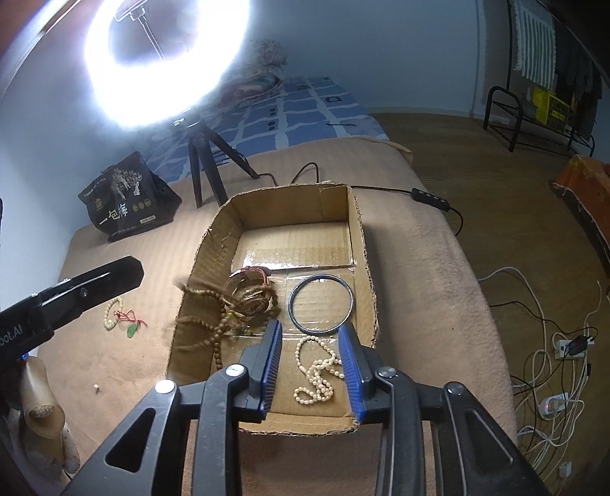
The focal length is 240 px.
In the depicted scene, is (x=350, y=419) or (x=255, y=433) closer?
(x=255, y=433)

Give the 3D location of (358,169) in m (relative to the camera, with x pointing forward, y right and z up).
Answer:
(0.396, 0.093, 0.174)

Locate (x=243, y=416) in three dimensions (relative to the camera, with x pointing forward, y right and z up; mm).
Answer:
(64, -21, -50)

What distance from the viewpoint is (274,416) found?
0.183 metres

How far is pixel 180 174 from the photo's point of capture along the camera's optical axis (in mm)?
558

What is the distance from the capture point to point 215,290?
0.261 metres

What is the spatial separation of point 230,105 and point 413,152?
91.7 centimetres

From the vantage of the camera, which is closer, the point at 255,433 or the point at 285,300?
the point at 255,433

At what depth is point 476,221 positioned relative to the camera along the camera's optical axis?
695 mm

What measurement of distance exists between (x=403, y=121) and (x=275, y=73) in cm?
92.8

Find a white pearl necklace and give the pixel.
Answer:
(316, 376)

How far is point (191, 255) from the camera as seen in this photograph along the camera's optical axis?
0.341m

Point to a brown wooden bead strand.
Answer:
(218,333)

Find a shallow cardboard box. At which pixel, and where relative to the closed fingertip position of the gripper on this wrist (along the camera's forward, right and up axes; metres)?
(360, 237), offset (0.098, 0.051, 0.064)

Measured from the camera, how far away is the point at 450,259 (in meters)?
0.263

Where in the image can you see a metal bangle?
(321, 305)

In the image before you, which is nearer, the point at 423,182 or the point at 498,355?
the point at 498,355

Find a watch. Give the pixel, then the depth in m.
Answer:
(249, 294), 0.239 m

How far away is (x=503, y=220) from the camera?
670 millimetres

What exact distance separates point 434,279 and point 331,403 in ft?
0.592

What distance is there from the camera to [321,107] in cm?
69.5

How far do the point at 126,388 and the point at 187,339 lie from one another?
0.167 meters
